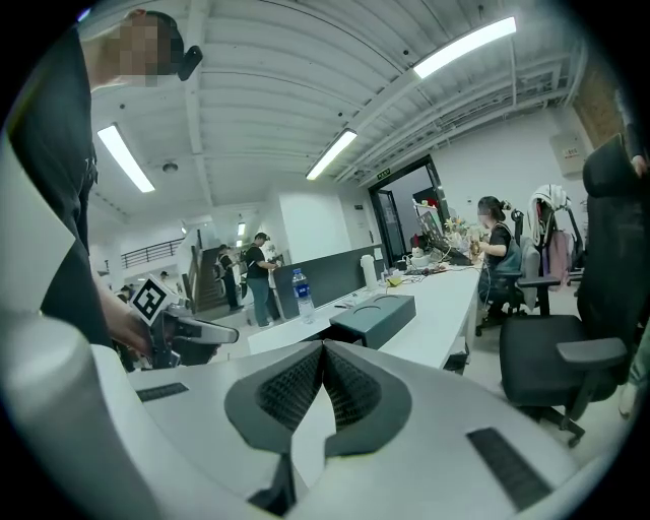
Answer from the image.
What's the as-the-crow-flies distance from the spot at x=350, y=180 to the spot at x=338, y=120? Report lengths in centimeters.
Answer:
205.8 centimeters
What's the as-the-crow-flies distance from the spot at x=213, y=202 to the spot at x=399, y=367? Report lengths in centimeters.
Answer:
408.9 centimeters
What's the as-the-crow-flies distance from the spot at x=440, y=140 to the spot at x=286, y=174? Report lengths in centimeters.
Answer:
311.9 centimeters
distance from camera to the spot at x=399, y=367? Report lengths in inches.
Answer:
2.4 inches
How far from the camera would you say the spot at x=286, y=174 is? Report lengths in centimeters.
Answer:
281.3 centimeters
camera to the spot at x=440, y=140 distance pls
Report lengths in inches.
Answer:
81.3 inches
